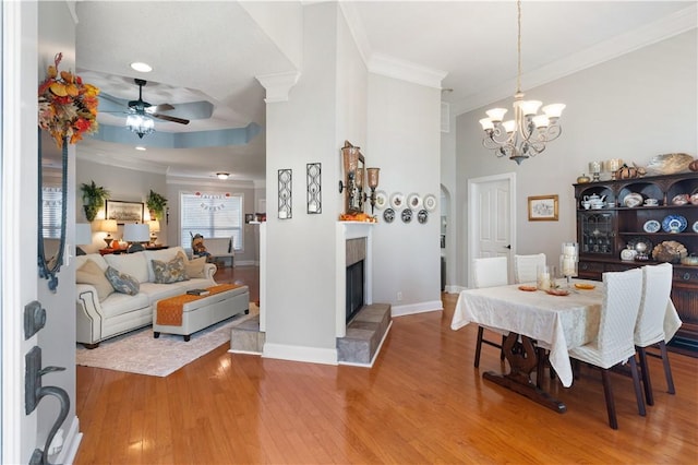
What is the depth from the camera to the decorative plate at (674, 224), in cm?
399.2
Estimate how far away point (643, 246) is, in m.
4.22
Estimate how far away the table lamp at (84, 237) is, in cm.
354.3
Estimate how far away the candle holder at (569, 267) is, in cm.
316.6
